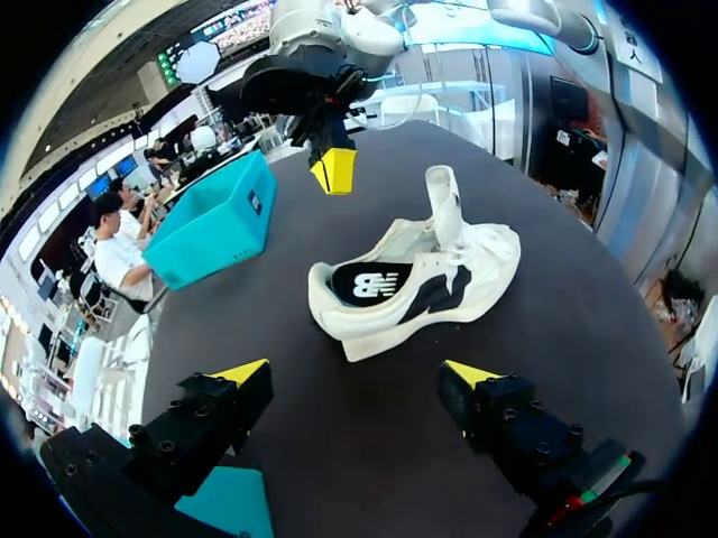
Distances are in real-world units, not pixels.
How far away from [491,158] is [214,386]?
2.335 ft

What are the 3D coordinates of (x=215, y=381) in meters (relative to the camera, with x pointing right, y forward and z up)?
(-0.050, 0.067, -0.038)

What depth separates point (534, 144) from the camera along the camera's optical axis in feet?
4.15

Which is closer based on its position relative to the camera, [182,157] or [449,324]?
[449,324]

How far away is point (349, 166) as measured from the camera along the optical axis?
7.44 inches

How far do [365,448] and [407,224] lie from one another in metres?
0.25

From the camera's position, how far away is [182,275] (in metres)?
0.46

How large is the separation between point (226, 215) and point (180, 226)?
33.4 centimetres

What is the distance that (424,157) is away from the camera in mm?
586

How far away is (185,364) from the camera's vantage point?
0.33 metres

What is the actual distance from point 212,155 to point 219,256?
2032 millimetres

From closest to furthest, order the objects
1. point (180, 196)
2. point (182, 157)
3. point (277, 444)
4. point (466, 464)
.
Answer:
point (466, 464), point (277, 444), point (180, 196), point (182, 157)

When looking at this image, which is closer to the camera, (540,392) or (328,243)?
(540,392)

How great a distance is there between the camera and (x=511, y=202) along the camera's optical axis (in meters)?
0.39

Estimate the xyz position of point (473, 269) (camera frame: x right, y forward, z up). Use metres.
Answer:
(0.132, 0.244, 0.006)

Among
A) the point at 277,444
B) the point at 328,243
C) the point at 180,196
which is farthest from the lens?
the point at 180,196

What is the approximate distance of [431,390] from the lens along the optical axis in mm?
230

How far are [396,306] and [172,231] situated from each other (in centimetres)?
65.8

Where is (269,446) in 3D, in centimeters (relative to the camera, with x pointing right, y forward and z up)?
(-10.7, 22.0, -21.1)

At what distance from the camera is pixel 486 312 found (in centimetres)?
27.0

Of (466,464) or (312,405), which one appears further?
(312,405)

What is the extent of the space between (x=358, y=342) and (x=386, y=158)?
56.3cm

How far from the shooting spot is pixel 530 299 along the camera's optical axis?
0.26m
